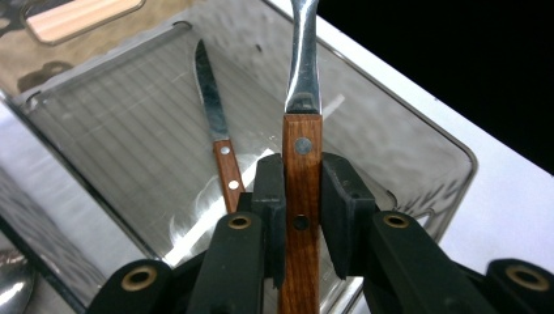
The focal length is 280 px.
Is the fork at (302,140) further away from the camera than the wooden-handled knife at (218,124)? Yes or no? no
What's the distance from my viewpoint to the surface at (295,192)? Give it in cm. Depth: 9.2 cm.
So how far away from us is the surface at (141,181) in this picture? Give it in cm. 19.4 cm or so.
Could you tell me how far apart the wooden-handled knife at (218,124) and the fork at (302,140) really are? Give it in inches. ~5.6 in
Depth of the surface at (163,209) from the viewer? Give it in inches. The surface at (163,209) sits about 7.4 in away.
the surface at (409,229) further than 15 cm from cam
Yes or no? no
